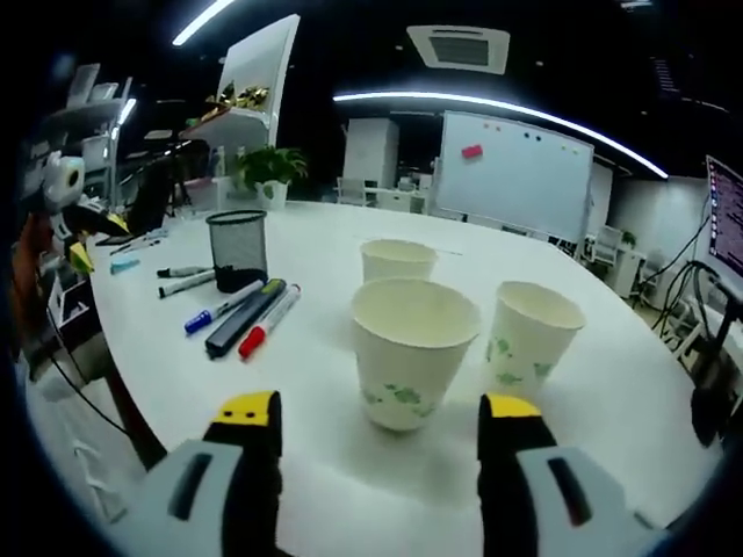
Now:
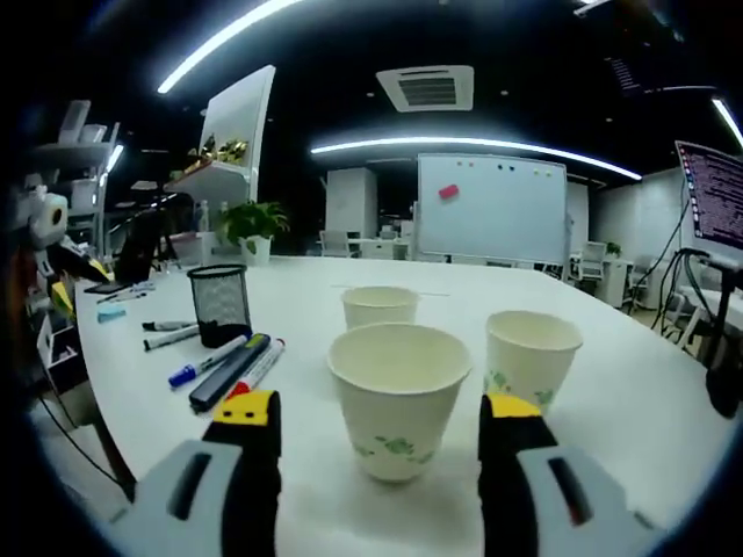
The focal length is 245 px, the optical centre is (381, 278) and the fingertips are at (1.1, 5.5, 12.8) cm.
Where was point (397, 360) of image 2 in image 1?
[411, 314]
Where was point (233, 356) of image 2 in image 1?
[250, 301]
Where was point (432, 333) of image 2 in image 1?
[447, 293]
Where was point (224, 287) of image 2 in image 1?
[243, 233]
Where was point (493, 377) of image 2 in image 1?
[497, 342]
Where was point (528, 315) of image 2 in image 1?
[538, 288]
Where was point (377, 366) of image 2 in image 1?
[392, 317]
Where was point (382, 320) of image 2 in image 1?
[399, 275]
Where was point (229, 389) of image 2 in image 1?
[245, 333]
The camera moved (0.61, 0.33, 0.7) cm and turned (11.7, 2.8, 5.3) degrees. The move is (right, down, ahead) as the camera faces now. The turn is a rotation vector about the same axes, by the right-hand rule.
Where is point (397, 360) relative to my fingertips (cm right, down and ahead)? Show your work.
Same point in image 1: (411, 314)
Lens distortion: small
With the camera's turn undone = (411, 314) rotated by (-11.7, -2.8, -5.3) degrees = (406, 364)
Shift in x = 406 − 397 = 9 px, too small to triangulate
Depth ≈ 14.6 cm
Right of the camera ≈ 1.0 cm
Down from the camera ≈ 5.1 cm
From the fingertips = (right, down, depth) − fingertips = (1.0, 5.1, 14.6) − (1.1, 5.5, 12.8) = (-0.1, -0.4, 1.8) cm
Between the fingers? no
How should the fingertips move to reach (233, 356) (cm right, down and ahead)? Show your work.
Same point in image 1: (250, 301)
Lens distortion: too large to triangulate
Depth ≈ 21.8 cm
Right of the camera ≈ -15.8 cm
Down from the camera ≈ 8.4 cm
From the fingertips = (right, down, depth) − fingertips = (-15.8, 8.4, 21.8) − (1.1, 5.5, 12.8) = (-16.9, 2.9, 9.0) cm
Between the fingers? no
